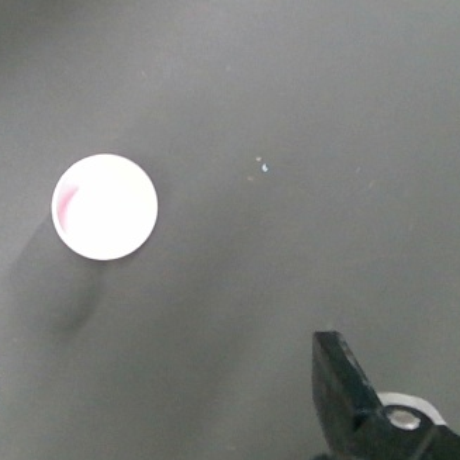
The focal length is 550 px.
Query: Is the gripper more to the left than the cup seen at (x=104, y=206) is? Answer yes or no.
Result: no
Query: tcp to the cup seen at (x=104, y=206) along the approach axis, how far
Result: 29.1 centimeters
